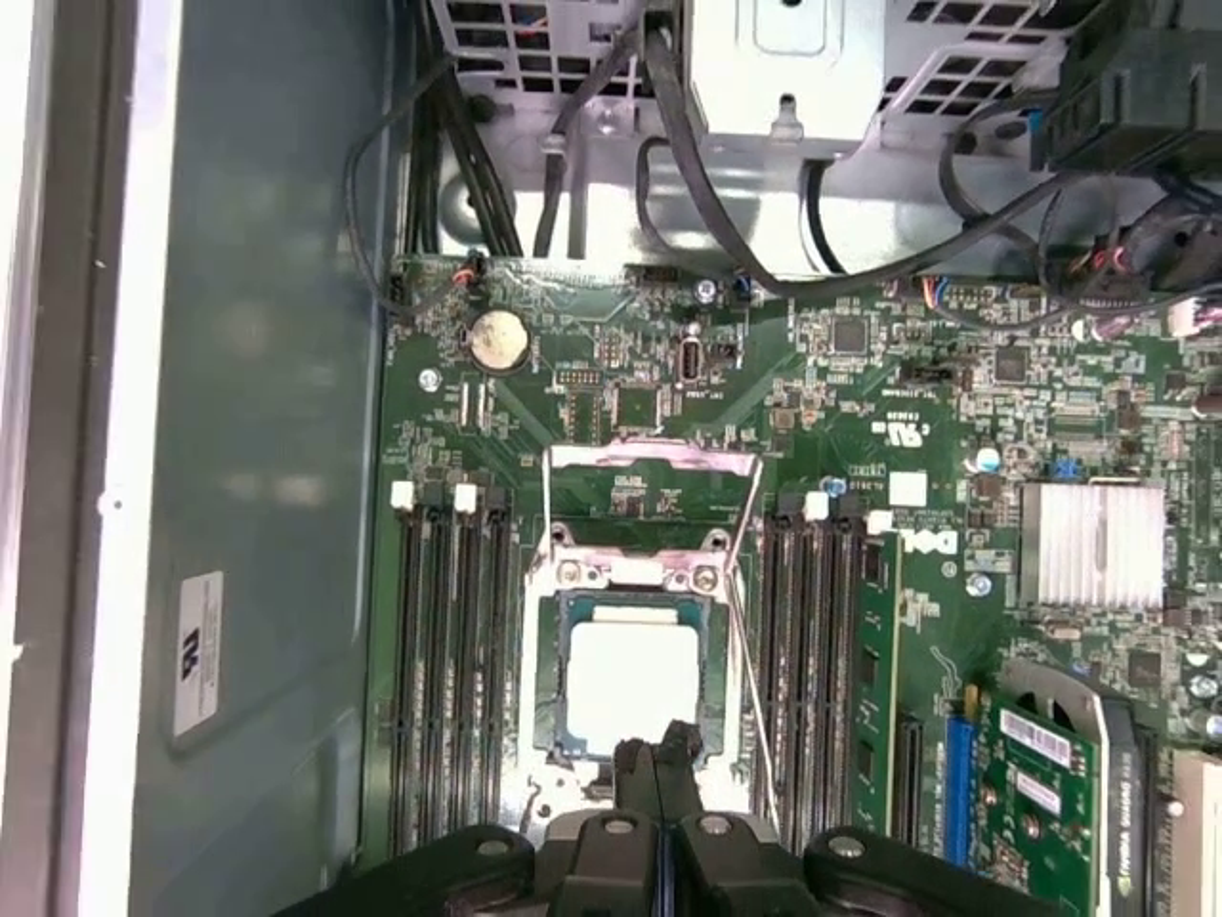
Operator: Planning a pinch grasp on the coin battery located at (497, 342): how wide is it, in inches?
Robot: 0.9 inches
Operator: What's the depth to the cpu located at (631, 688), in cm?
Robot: 25.4 centimetres
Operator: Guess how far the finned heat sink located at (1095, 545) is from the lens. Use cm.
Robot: 25.8 centimetres
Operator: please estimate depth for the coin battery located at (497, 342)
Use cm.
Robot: 25.9 centimetres
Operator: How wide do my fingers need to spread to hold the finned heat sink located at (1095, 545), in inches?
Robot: 1.9 inches
